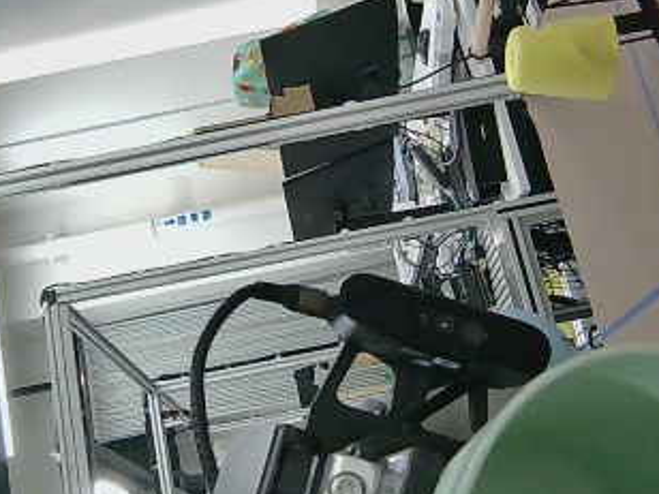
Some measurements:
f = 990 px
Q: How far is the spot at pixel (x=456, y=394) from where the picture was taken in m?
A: roughly 0.35 metres
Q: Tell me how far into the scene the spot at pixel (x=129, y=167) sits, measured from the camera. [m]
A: roughly 1.47 metres
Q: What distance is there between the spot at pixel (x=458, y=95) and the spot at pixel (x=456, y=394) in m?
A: roughly 1.17 metres
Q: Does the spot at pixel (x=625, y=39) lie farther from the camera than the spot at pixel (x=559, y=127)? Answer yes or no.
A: no
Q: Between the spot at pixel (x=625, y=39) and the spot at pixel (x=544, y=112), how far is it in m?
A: roughly 0.38 metres
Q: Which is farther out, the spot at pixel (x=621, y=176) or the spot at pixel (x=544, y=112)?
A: the spot at pixel (x=544, y=112)
